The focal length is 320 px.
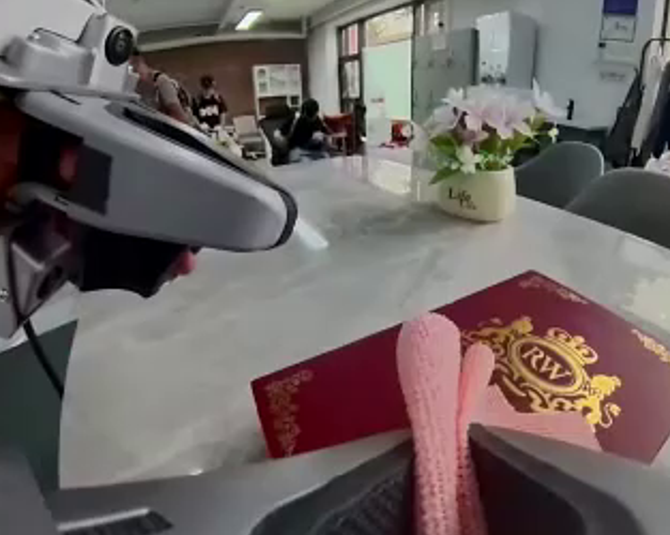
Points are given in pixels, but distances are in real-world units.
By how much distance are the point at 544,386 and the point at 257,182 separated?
6.41 inches

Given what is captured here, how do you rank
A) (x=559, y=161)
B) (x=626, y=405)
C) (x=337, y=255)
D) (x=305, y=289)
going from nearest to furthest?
(x=626, y=405) → (x=305, y=289) → (x=337, y=255) → (x=559, y=161)

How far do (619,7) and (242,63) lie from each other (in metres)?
5.534

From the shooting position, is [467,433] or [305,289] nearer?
[467,433]

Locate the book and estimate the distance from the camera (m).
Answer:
(572, 367), 0.139 m

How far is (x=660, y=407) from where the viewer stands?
97 millimetres

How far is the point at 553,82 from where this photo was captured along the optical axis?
2200mm

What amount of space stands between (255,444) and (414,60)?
409.4 centimetres

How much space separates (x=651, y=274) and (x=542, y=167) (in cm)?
89.7

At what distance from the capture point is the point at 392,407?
0.486ft

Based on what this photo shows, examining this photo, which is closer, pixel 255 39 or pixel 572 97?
pixel 572 97

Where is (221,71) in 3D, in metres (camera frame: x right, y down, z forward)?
(-2.104, -3.223, 5.265)

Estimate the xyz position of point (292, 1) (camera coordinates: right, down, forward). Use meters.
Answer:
(-0.974, -4.078, 4.447)

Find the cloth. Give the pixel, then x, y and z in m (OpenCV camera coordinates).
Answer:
[437, 431], at (0.027, 0.048, 0.084)

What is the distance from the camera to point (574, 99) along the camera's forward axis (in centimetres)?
206.6

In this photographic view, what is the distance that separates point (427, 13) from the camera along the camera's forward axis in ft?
11.277

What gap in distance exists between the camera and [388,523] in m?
0.072

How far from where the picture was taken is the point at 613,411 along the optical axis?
4.25 inches

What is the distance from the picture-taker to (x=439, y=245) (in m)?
0.390
